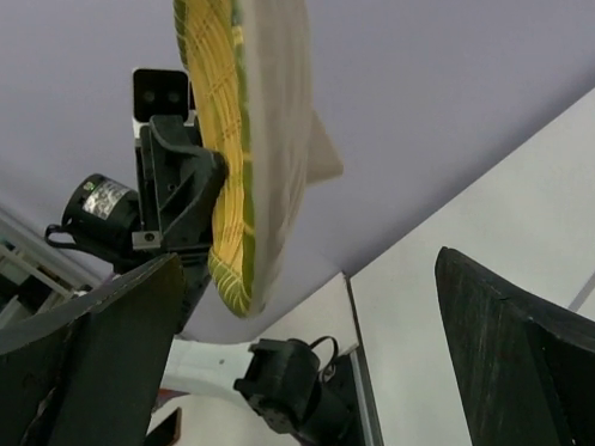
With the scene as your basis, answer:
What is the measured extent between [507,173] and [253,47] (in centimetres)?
66.1

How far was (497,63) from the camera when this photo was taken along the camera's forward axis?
659 mm

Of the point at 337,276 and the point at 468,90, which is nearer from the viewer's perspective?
the point at 468,90

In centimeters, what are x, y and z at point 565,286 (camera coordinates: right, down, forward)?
(27.8, 6.6, 47.6)

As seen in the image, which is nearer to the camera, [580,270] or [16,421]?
[16,421]

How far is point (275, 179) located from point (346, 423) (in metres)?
0.523

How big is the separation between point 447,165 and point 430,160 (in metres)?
0.029

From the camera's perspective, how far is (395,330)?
2.074 ft

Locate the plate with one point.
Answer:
(235,92)

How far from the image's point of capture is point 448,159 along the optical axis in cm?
72.6

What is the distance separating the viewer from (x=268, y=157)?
10.1 cm

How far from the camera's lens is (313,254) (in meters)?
0.804

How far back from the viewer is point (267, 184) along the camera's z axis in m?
0.104

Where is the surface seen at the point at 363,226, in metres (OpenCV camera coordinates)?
(0.109, 0.006, 0.780)

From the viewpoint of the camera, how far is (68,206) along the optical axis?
385 mm

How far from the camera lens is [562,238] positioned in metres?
0.519

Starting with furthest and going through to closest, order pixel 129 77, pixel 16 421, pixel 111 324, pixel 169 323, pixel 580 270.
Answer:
1. pixel 129 77
2. pixel 580 270
3. pixel 169 323
4. pixel 111 324
5. pixel 16 421

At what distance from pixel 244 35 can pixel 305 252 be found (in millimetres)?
714
